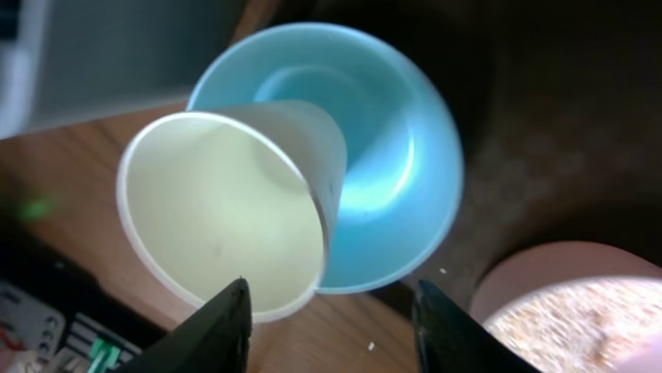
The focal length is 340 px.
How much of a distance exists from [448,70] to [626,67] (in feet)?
0.24

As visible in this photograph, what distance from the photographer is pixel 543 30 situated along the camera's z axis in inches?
5.68

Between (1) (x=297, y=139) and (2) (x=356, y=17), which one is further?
(2) (x=356, y=17)

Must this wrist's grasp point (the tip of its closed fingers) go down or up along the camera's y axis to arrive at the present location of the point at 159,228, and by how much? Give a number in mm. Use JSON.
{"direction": "up", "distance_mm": 18}

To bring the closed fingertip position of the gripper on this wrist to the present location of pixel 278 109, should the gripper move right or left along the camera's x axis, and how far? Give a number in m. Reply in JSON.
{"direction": "left", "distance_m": 0.019}

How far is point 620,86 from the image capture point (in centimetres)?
14.7

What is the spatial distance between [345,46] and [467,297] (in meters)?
0.17

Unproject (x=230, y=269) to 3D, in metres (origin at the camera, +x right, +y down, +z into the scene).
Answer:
(-0.040, 0.035, 0.137)

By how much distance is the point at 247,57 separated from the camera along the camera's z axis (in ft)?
0.45

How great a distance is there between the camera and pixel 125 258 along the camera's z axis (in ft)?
0.83

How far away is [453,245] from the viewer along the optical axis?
0.19 m

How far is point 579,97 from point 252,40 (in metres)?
0.15

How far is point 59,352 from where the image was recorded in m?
0.28

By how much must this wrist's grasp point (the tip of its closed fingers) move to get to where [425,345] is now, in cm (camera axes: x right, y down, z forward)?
(2.7, 0.9, -0.3)

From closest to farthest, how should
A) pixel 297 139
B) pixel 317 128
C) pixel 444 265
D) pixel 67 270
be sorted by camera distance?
pixel 297 139
pixel 317 128
pixel 444 265
pixel 67 270

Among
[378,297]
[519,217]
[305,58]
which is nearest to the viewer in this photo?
[305,58]

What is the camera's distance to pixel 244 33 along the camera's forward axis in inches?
6.64

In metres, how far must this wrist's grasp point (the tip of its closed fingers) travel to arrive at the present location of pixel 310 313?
0.16

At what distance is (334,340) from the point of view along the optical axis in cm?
24.8

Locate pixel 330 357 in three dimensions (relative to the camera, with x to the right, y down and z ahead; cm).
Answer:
(0.2, 13.2, 25.6)

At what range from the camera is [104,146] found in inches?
8.46

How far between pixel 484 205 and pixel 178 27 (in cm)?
16.8

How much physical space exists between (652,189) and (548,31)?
0.09 m

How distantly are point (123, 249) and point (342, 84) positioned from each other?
8.07 inches

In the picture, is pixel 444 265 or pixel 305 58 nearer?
pixel 305 58

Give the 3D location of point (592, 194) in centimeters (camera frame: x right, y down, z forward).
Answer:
(13.4, 0.5, 16.8)

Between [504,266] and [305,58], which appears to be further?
[504,266]
